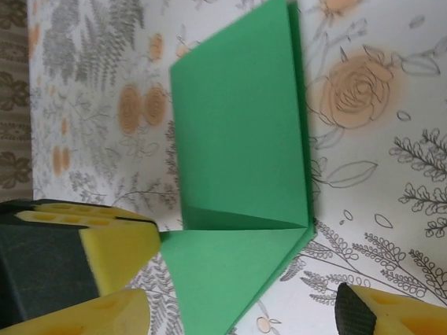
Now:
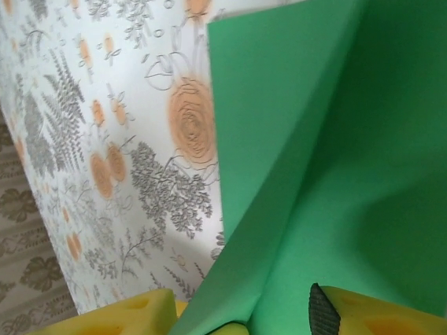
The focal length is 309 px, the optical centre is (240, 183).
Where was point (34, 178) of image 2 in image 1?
[39, 74]
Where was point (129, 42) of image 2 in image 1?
out of view
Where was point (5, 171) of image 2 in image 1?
[5, 52]
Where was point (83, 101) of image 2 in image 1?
[142, 27]
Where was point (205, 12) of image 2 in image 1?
[341, 13]
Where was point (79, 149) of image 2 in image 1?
[114, 72]
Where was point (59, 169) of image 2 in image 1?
[77, 79]
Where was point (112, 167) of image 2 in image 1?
[147, 107]
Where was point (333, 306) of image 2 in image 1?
on the gripper
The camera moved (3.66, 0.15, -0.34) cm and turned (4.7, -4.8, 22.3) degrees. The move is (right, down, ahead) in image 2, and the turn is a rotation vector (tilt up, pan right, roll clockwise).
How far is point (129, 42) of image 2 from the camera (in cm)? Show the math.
Match in image 1: out of view, so can't triangulate
Estimated depth ≈ 16.9 cm
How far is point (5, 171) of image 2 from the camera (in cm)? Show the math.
Match in image 1: (5, 52)
Lens distortion: too large to triangulate
Estimated depth ≈ 58.9 cm
